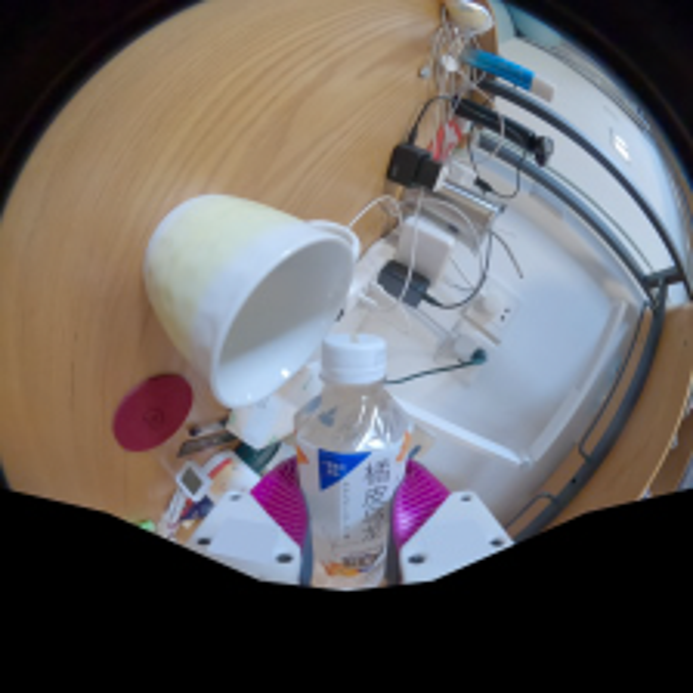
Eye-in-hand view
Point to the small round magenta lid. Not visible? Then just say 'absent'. <153, 409>
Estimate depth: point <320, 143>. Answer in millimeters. 152 mm.
